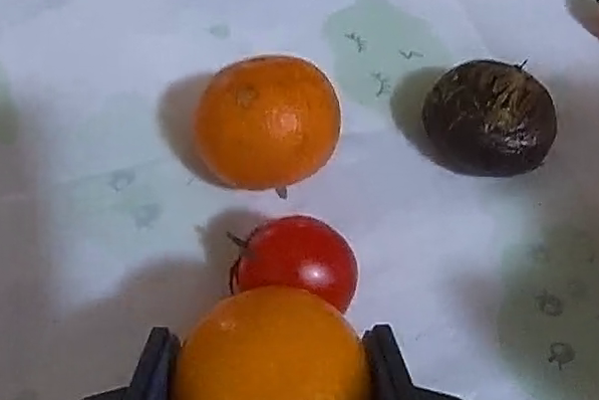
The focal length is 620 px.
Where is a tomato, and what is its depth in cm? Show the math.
Pixel: (290, 250)
Endpoints: (240, 249), (358, 270)
Span in the image = √((358 − 240)² + (270 − 249)²) = 120 px
Actual span ≈ 2.7 cm
Distance = focal length × actual span / span in the image = 620 × 2.7 / 120 = 13.9 cm
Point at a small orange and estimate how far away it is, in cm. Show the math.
Pixel: (268, 124)
Endpoints: (194, 122), (340, 122)
Span in the image = 340 − 194 = 146 px
Actual span ≈ 3.8 cm
Distance = focal length × actual span / span in the image = 620 × 3.8 / 146 = 16.1 cm
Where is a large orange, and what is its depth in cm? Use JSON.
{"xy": [274, 386], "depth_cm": 9.6}
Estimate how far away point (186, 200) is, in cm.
16.8
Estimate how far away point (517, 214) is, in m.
0.171
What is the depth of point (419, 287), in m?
0.156
